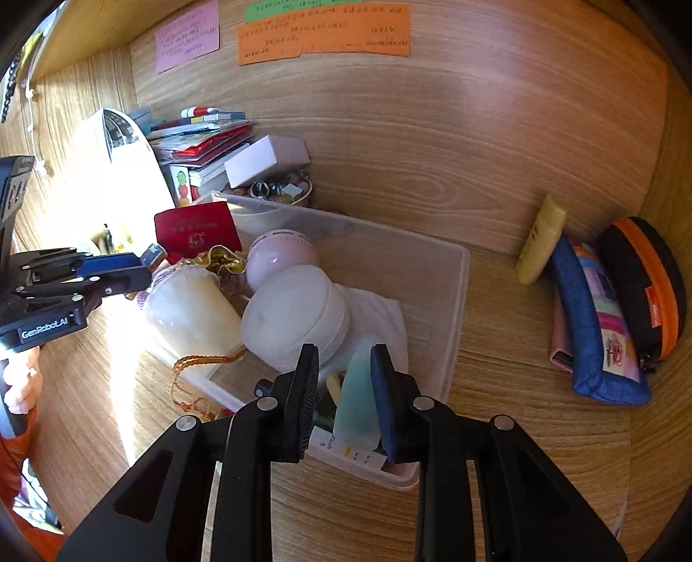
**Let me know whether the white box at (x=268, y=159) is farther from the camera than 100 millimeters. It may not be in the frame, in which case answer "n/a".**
Yep.

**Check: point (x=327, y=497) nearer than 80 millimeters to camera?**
Nope.

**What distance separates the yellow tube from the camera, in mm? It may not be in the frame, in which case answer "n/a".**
213 millimeters.

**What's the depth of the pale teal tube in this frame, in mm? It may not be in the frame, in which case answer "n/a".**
107 millimeters.

